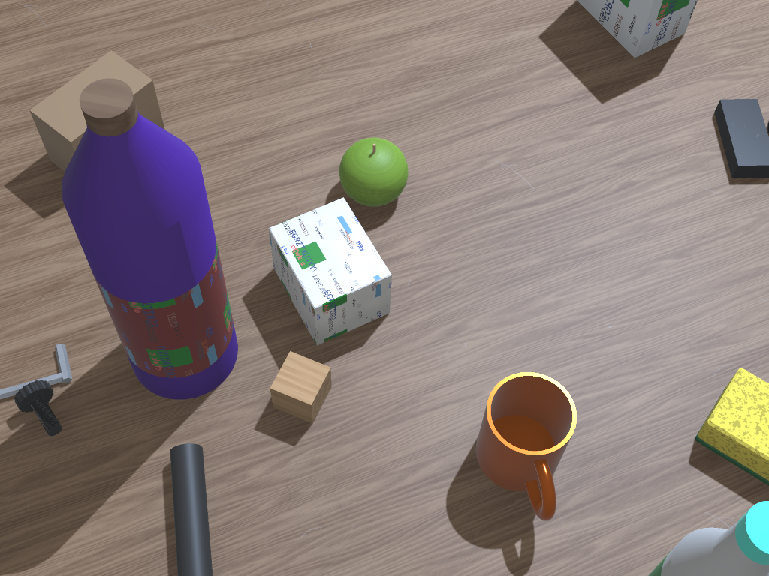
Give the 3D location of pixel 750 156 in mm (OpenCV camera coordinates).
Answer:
(339, -122, 940)

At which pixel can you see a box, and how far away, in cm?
[330,270], 81.2 cm

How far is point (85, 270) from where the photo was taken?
2.887 feet

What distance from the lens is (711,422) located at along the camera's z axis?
30.76 inches

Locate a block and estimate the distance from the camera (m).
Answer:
[743, 137], 0.951 m

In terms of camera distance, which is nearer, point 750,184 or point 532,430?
point 532,430

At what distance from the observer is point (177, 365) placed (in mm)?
768

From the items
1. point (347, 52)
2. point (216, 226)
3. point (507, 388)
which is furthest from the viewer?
point (347, 52)

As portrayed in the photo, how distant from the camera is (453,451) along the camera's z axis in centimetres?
80.3

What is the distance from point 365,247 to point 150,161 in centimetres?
25.6

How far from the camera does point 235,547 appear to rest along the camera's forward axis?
2.489 ft

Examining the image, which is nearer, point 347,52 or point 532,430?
point 532,430

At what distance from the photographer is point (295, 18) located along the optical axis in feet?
3.419

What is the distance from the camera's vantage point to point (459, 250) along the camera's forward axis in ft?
2.955

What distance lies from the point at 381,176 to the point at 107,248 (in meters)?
0.307

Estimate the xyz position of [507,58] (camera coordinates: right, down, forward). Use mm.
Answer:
(123, -231, 1021)

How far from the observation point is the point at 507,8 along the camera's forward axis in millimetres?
1057

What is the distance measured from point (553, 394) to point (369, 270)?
175mm

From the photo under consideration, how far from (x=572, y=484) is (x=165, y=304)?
34.3cm
